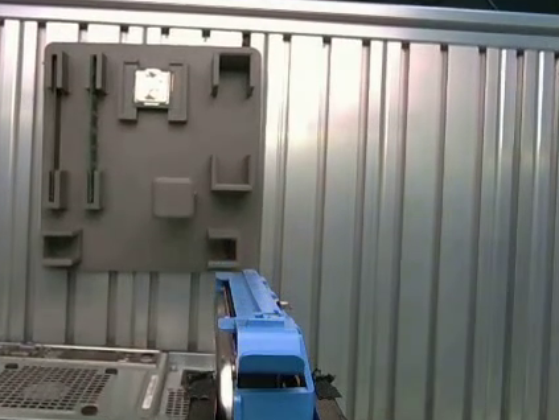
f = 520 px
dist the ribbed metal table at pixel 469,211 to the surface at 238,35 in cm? 28.7 cm
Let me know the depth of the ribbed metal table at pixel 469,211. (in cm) 53.7 cm
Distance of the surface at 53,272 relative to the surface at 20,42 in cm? 22.4 cm
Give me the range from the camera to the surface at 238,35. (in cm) 50.5 cm
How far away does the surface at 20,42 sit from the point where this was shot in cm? 47.9 cm
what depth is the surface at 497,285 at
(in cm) 54.2 cm
